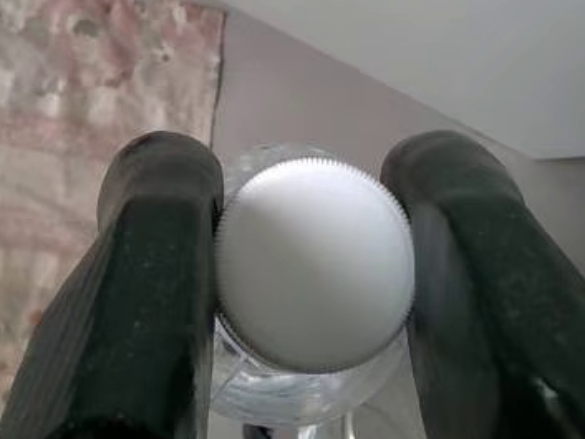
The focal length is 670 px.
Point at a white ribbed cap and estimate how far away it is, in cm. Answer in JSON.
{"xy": [314, 239], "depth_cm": 8.2}
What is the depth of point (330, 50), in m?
0.65
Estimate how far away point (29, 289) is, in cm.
64.8
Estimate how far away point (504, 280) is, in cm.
6.3
